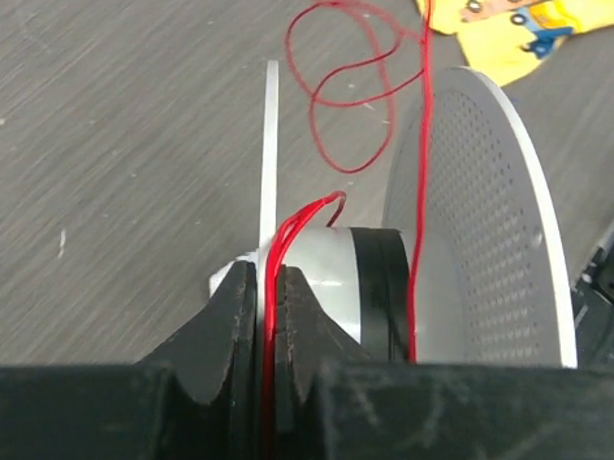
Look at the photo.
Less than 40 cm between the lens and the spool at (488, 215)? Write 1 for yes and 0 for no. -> 1
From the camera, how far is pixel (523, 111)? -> about 60.3 cm
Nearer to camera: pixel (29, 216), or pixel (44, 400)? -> pixel (44, 400)
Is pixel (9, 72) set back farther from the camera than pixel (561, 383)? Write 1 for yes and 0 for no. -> 1
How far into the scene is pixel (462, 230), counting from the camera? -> about 17.7 cm
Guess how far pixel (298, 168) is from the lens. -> about 52.5 cm
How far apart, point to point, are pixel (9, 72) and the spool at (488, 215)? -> about 47.5 cm
